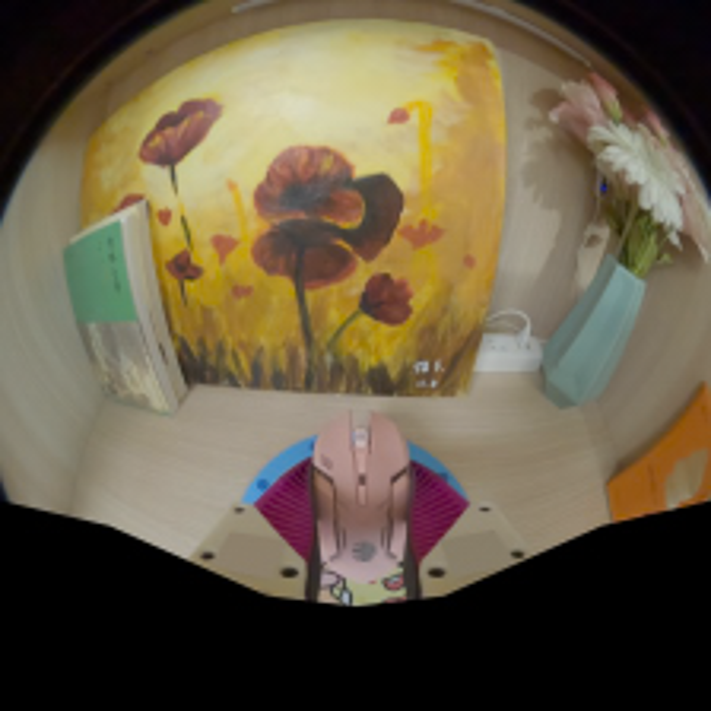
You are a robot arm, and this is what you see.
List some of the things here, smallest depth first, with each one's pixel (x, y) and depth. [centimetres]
poppy flower painting: [328, 198], 18.9 cm
white power strip: [522, 350], 31.8 cm

